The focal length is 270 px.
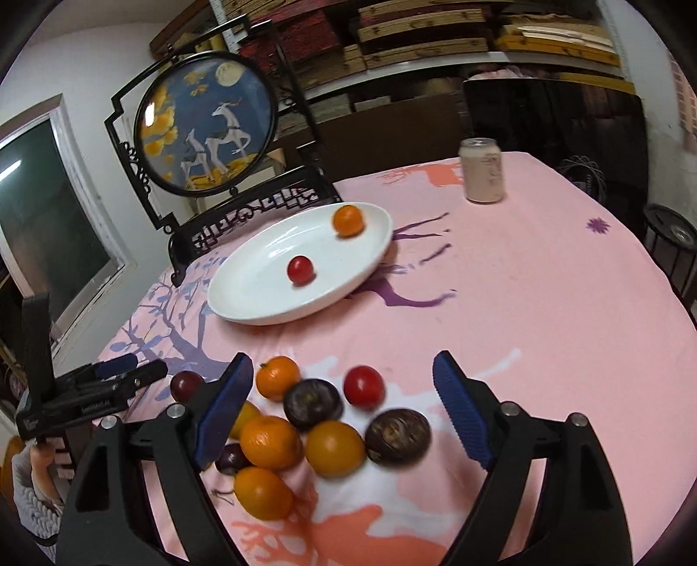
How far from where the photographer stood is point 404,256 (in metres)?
0.303

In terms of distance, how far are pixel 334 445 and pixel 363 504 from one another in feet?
0.149

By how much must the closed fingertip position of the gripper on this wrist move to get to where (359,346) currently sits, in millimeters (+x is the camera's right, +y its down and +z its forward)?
(12, 16, 95)

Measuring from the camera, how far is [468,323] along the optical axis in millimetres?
202

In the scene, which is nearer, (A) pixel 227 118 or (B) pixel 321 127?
(A) pixel 227 118

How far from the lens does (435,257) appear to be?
0.923 feet

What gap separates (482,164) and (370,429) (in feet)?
1.135

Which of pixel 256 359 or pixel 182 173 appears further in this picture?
pixel 182 173

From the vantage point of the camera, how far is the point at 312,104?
1.037 metres

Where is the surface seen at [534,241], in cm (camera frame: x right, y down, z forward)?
(21.2, -4.8, 24.3)

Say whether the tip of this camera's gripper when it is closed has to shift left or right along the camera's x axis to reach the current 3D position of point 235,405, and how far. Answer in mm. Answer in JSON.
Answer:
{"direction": "left", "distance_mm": 44}

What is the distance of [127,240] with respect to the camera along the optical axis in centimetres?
103.8

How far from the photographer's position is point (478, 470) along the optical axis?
0.114 m

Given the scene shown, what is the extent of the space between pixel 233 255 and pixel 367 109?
96.7 cm

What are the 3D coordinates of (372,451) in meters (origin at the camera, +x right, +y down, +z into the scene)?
(0.016, 0.099, 0.136)

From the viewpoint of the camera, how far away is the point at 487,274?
0.770 feet

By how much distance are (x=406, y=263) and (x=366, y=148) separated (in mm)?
969

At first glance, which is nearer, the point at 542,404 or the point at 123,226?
the point at 542,404

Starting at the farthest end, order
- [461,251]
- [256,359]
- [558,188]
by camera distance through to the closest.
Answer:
[558,188], [461,251], [256,359]

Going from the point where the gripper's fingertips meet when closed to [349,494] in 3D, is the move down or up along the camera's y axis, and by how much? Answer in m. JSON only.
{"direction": "down", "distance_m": 0.093}

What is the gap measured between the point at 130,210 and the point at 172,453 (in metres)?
1.525

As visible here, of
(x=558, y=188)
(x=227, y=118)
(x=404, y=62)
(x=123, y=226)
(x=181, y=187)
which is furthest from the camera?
(x=123, y=226)

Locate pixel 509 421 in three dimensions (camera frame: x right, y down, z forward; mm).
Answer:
(51, 43, 64)

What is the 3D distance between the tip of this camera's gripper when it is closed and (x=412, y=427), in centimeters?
6.1

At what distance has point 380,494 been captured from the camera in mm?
124

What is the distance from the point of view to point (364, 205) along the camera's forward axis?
378 mm

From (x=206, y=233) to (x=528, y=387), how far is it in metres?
0.603
